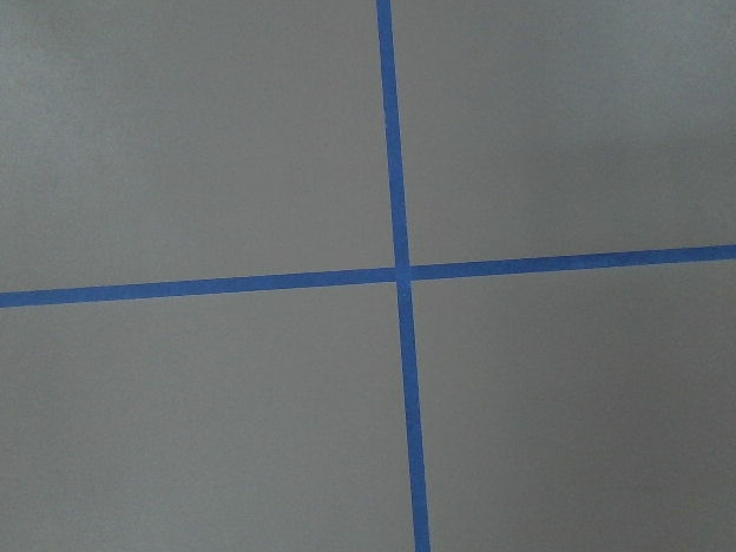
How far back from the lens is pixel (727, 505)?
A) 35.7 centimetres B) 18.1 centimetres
A)
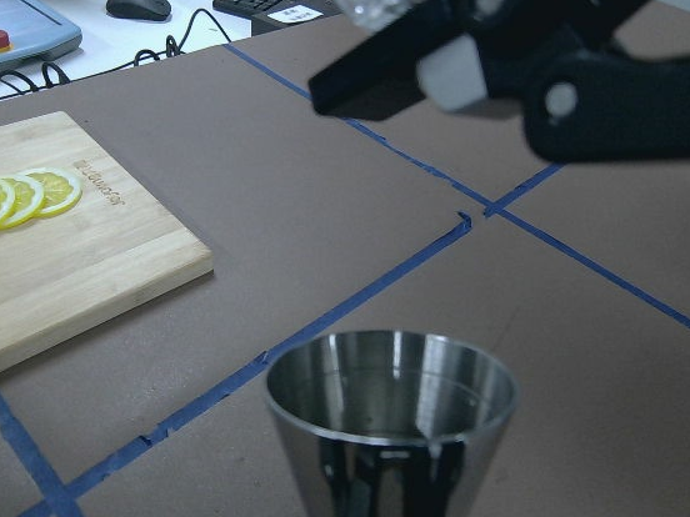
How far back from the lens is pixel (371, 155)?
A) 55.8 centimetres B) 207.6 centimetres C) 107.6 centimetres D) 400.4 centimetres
A)
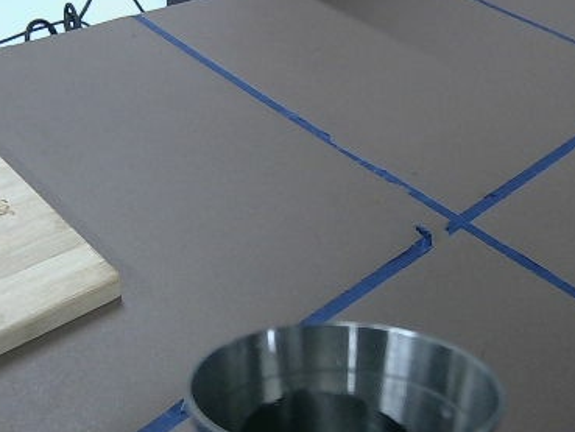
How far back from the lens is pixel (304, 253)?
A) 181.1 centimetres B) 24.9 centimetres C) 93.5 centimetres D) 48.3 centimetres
D)
